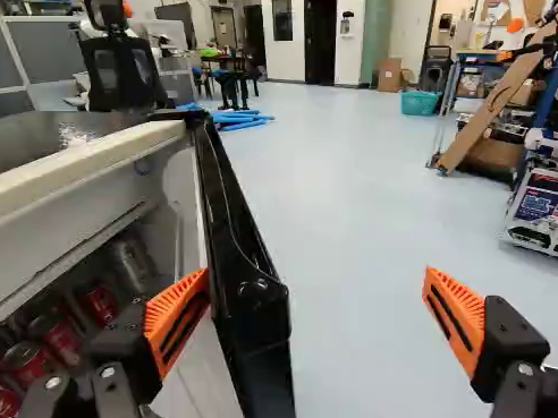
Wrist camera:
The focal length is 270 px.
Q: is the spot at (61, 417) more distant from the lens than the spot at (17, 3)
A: no
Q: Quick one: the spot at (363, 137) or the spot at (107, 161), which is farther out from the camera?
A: the spot at (363, 137)
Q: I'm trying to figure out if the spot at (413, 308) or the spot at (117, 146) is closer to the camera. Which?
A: the spot at (117, 146)
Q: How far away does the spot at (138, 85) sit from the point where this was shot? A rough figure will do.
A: 1.75 metres
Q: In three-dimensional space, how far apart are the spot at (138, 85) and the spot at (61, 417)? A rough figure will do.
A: 1.98 metres
